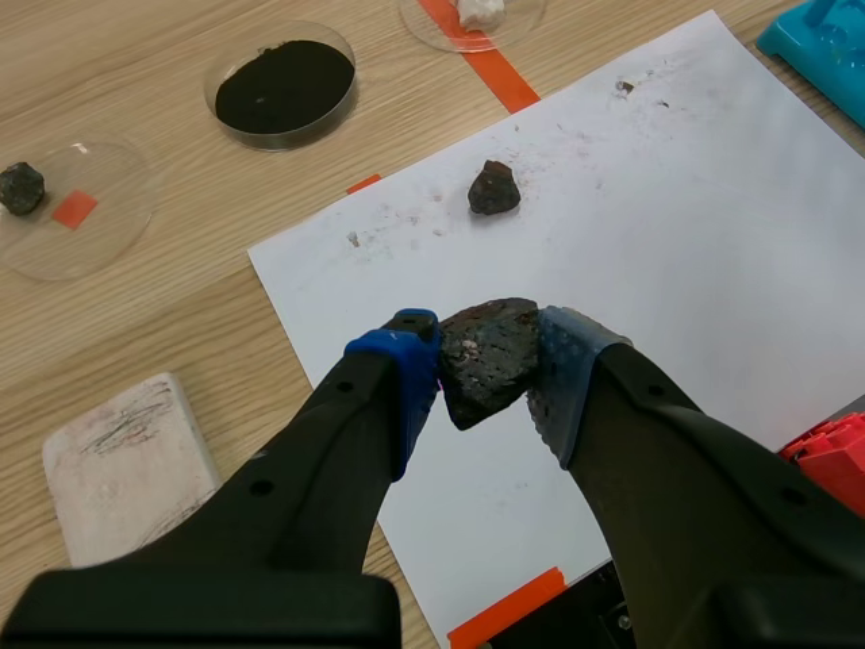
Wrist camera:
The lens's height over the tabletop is 229 millimeters.
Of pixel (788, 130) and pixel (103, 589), pixel (788, 130) is lower.
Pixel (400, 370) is 118 millimeters above the tabletop.
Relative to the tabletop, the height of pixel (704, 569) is 137 millimeters.
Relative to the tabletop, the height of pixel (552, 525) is 0 millimeters.
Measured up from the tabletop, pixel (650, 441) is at 131 millimeters.
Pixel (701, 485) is 141 millimeters above the tabletop.
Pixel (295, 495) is 150 millimeters above the tabletop.
